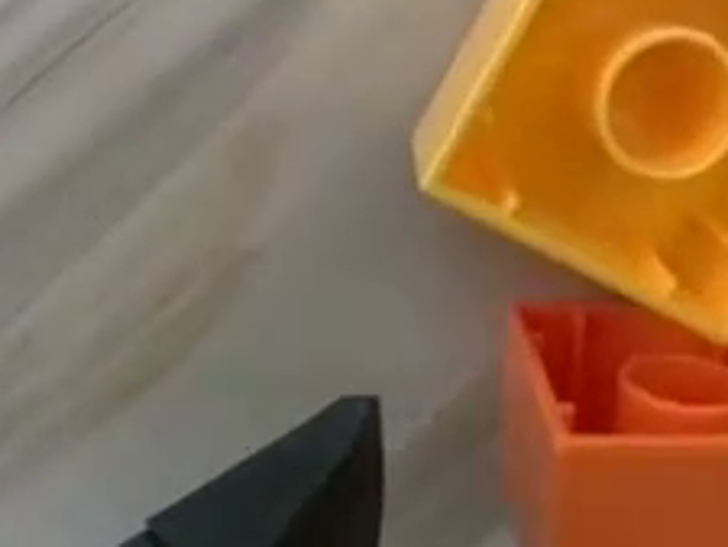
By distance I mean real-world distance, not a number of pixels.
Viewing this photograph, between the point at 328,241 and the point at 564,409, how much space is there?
0.036 meters

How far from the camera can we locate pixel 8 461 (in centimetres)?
12.2

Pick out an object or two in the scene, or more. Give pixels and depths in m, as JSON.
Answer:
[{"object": "yellow block", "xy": [671, 82], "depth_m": 0.093}, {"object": "stubby orange block", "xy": [703, 467], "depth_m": 0.081}]

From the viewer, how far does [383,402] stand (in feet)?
0.393

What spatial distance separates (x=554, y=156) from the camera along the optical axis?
0.098 metres

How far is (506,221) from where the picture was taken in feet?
0.292

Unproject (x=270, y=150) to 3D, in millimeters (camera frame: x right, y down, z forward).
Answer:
(-9, -13, 110)

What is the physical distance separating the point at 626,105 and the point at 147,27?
1.84 inches

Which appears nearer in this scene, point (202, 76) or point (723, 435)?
point (723, 435)

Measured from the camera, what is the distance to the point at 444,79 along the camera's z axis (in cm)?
10.6

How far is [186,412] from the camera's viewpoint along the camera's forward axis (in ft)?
0.394

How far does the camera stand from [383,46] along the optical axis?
10.6cm

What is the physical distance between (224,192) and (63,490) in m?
0.040

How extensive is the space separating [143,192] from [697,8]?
0.058 m

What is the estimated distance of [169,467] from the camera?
0.402ft

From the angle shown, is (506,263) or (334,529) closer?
(334,529)

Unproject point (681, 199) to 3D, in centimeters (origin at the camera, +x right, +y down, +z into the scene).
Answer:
(3.1, -0.7, 9.9)
